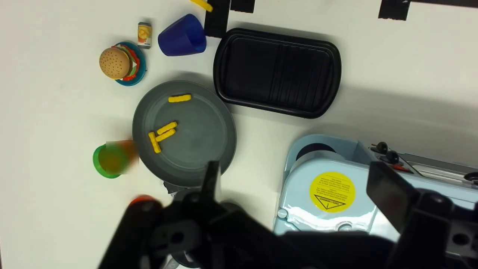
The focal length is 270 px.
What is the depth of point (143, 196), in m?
0.73
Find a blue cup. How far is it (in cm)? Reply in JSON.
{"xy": [181, 39], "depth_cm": 53.6}
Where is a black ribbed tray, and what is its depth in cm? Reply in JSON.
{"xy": [278, 70], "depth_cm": 57.2}
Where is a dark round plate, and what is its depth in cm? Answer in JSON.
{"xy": [201, 143], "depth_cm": 65.6}
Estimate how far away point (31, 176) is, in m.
0.79
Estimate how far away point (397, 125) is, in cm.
56.1
